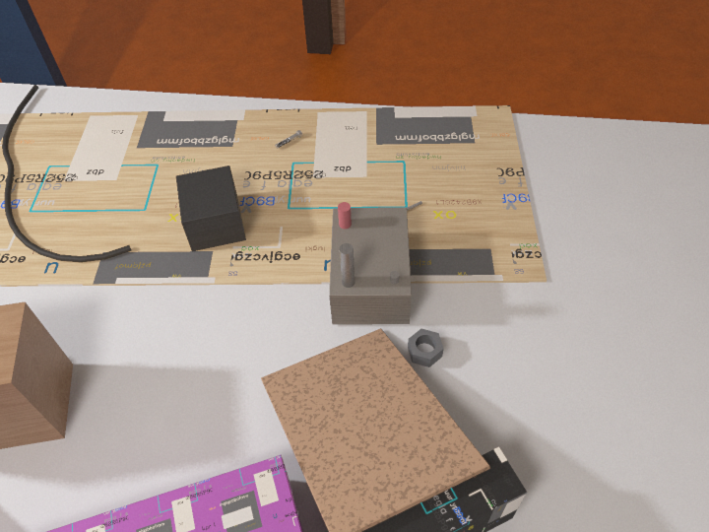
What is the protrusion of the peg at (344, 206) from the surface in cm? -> 2.2
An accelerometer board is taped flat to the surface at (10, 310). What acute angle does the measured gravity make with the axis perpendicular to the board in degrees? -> 0
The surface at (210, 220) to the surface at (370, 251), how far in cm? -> 14.9
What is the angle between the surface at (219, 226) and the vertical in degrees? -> 0
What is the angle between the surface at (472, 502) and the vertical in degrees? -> 90
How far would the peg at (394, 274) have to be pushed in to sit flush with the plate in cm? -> 0.8
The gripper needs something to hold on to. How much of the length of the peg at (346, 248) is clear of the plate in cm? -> 4.3
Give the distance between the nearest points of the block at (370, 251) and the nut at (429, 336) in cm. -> 1.4
